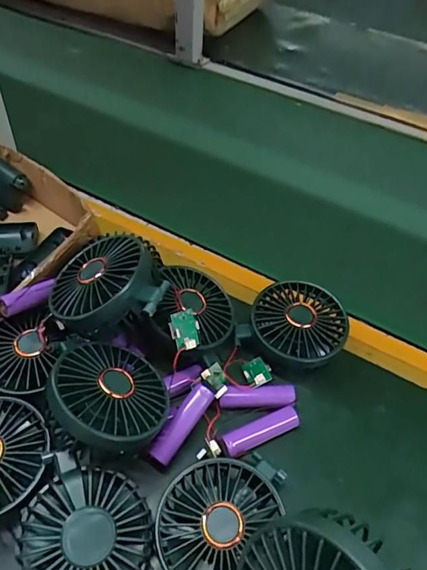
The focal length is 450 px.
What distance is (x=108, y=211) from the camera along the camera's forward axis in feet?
1.742

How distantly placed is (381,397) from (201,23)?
71.7cm

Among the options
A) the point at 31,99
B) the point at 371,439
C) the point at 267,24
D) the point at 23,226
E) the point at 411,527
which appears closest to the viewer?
the point at 411,527

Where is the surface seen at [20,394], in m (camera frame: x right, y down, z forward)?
(-0.149, 0.085, 0.344)

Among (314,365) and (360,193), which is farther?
(360,193)

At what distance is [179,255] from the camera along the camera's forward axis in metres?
0.499

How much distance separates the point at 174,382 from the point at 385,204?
43.9 cm

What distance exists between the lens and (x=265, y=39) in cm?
93.9

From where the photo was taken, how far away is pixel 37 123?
2.777 ft

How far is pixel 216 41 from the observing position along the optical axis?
2.872 feet

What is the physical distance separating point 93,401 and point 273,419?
0.495 ft

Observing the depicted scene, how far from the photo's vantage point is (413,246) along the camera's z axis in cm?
52.7

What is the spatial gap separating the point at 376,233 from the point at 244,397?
27.5 cm

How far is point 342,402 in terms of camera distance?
1.323 ft

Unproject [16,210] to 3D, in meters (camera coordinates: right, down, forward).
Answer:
(-0.228, -0.086, 0.516)

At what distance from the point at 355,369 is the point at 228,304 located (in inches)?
5.34

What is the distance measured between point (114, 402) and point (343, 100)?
0.661m

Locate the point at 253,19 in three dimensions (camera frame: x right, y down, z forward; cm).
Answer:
(8.7, -57.4, 96.6)

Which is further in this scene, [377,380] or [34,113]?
[34,113]

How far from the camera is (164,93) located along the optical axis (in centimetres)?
99.0

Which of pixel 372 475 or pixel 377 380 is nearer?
pixel 372 475

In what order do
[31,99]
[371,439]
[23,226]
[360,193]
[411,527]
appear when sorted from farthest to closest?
[31,99], [360,193], [23,226], [371,439], [411,527]

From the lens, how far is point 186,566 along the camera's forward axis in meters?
0.312
